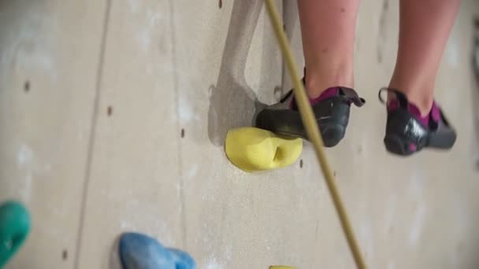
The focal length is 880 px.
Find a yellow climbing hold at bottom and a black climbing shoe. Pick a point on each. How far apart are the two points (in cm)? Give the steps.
Yellow climbing hold at bottom: pixel (261, 149), depth ~ 147.1 cm
Black climbing shoe: pixel (322, 113), depth ~ 138.7 cm
Gap in the image plane ~ 11.1 cm
Depth gap = 147.1 - 138.7 = 8.4 cm
Total distance = sqrt(gap in the image plane**2 + depth gap**2) = sqrt(11.1**2 + 8.4**2) = 13.9 cm
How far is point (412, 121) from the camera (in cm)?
143.0
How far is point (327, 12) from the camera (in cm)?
141.0
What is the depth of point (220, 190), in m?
1.449
